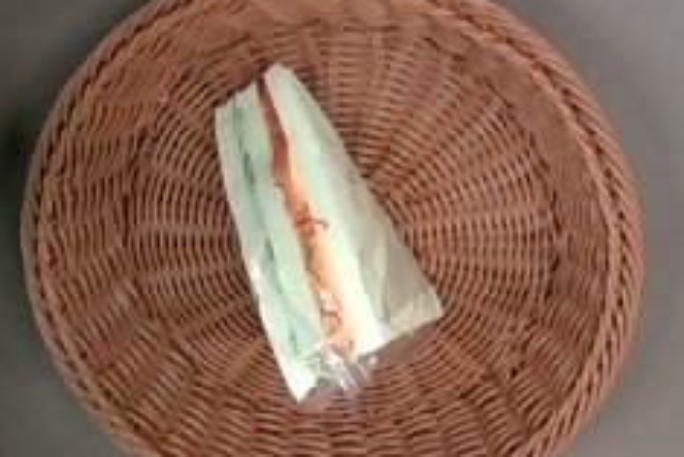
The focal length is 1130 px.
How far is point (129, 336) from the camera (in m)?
0.579
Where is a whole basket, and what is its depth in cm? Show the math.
Location: (484, 149)
Opposite edges: (24, 243), (638, 243)
Apparent size = 638 - 24 = 614 px
Actual size: about 28.9 cm
Depth = focal length * actual size / apparent size = 1130 * 28.9 / 614 = 53.2 cm
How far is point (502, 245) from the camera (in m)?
0.571
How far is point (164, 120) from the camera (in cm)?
55.9
